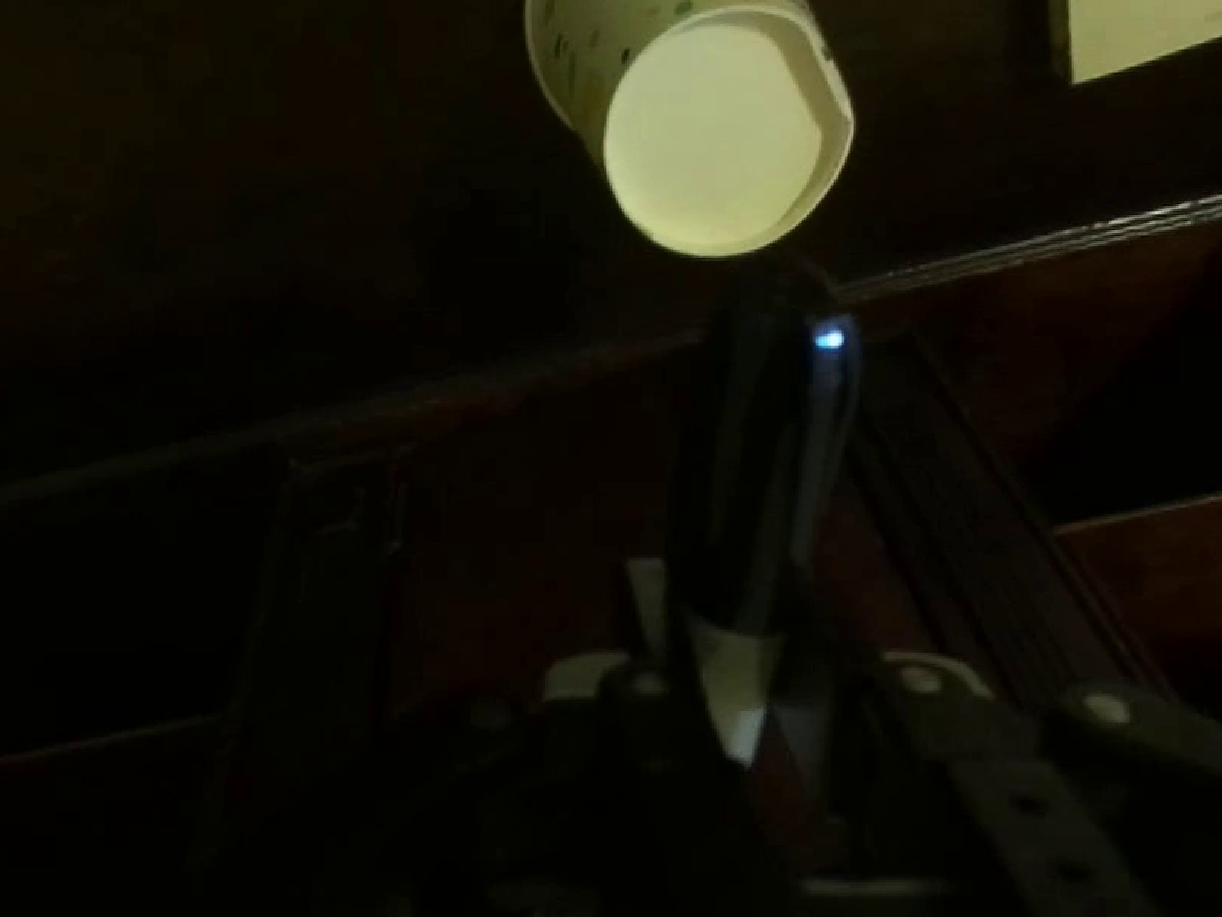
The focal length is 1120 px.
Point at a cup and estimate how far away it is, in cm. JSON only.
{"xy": [685, 72], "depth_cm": 26.6}
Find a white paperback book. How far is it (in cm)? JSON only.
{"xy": [1148, 0], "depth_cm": 33.7}
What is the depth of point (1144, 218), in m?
0.398
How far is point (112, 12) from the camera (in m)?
0.349
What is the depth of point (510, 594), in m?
0.345
